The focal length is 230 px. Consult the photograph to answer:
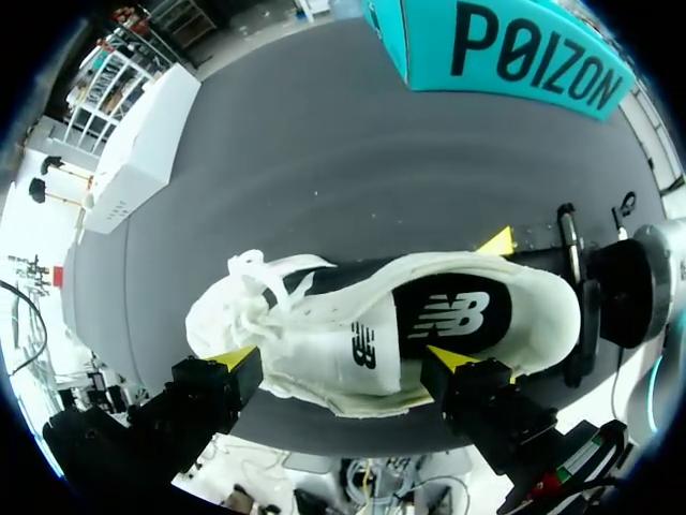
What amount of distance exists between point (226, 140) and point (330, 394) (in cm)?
33.2

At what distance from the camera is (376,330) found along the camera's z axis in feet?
0.324

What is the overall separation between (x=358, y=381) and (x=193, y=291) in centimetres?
25.0

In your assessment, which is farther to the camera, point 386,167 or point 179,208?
point 179,208

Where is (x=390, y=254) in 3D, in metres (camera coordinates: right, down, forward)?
(0.041, -0.007, 0.193)

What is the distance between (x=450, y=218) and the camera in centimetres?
18.3

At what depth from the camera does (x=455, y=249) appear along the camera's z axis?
0.592ft

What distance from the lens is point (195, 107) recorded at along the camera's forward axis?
0.305 meters

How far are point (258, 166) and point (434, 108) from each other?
0.702 feet

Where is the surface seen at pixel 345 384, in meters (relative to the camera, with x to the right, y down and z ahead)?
(0.001, 0.060, 0.100)

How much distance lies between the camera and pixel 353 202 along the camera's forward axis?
20.6 cm

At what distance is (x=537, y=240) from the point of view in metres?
0.128

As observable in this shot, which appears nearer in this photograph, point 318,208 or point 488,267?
point 488,267

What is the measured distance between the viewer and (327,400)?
101 mm

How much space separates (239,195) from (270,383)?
21.2cm

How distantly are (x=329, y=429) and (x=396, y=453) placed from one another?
0.251 ft

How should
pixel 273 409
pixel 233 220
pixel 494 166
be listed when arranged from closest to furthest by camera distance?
pixel 494 166 → pixel 273 409 → pixel 233 220

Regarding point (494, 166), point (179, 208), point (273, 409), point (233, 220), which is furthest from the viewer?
point (179, 208)

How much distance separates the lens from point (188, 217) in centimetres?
26.1

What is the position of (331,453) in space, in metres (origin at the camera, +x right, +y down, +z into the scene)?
(-0.013, 0.210, 0.186)

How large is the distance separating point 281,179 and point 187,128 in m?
0.297

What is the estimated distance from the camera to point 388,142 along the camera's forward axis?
20.4cm

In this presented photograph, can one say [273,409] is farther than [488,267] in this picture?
Yes
